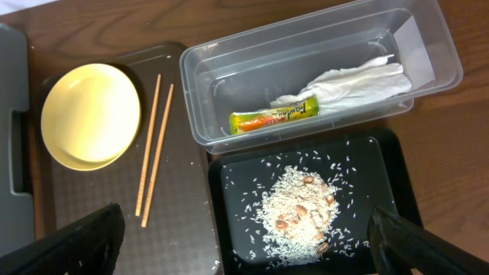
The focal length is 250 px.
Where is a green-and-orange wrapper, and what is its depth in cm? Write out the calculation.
Position in the image: (245, 121)
Opposite edges: (230, 124), (317, 106)
Apparent size = √((317 − 230)² + (124 − 106)²) = 89 px
Actual size ≈ 13.1 cm
Distance = focal length × actual size ÷ apparent size = 250 × 13.1 ÷ 89 = 36.8 cm
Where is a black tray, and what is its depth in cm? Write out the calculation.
Position in the image: (379, 179)
Opposite edges: (217, 228), (413, 194)
Apparent size = √((413 − 217)² + (228 − 194)²) = 199 px
Actual size ≈ 28.2 cm
Distance = focal length × actual size ÷ apparent size = 250 × 28.2 ÷ 199 = 35.4 cm
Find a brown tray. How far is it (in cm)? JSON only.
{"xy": [170, 247], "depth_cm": 38.9}
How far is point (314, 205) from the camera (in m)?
0.37
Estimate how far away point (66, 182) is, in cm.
42.9
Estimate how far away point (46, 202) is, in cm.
42.8
